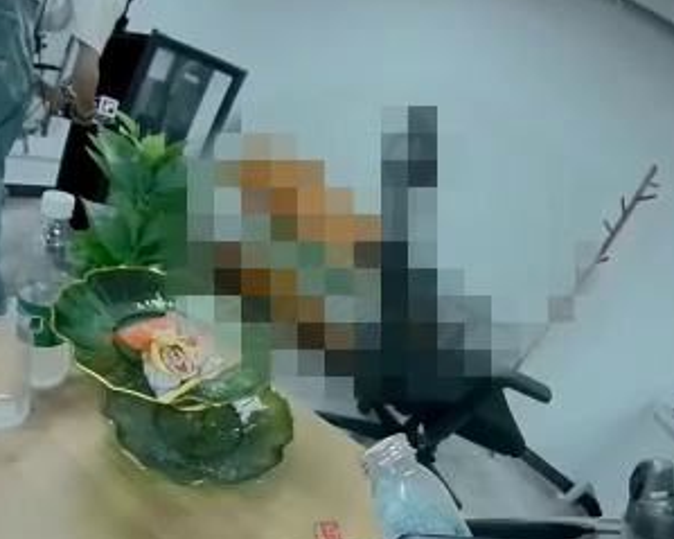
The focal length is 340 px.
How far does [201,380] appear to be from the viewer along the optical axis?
9.05 inches

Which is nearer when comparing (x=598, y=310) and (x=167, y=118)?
(x=167, y=118)

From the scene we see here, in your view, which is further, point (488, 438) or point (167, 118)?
point (167, 118)

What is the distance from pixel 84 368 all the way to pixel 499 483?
6.141 feet

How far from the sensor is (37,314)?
304mm

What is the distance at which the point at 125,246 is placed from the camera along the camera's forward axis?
1.240ft

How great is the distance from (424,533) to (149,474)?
0.318 m

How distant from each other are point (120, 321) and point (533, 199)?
2.004 m

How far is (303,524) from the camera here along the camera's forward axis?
1.057 feet

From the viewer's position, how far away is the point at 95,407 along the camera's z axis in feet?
1.144

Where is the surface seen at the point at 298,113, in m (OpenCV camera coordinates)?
(-0.258, -1.077, 2.382)

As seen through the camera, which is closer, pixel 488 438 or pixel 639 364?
pixel 488 438

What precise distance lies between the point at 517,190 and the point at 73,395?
6.771ft

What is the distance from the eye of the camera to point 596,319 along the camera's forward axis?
5.205ft

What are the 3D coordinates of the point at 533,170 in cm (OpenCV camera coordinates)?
(105.3, -59.1, 178.1)

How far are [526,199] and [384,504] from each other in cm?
200.1

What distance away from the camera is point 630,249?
5.012 ft

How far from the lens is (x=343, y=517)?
355 mm

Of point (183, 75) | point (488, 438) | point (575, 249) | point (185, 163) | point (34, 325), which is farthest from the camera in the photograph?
point (575, 249)

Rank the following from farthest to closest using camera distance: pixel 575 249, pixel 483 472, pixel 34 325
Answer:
pixel 575 249
pixel 483 472
pixel 34 325

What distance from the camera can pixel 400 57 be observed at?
2108 mm

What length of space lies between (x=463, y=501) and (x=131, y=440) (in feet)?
4.652

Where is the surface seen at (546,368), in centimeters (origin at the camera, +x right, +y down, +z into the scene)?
(119.3, 50.2, 168.7)
